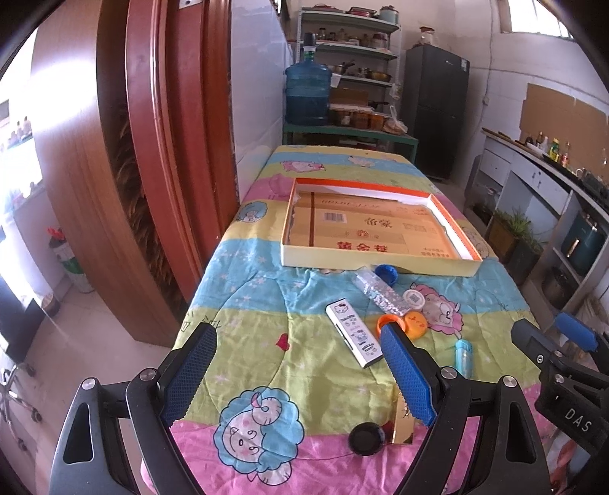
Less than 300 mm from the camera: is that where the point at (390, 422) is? yes
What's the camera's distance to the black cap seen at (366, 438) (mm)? approximately 142 mm
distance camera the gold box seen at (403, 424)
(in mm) approximately 143 mm
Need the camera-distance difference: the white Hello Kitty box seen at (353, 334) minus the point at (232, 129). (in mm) approximately -126 mm
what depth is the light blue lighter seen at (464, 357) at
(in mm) approximately 189 mm
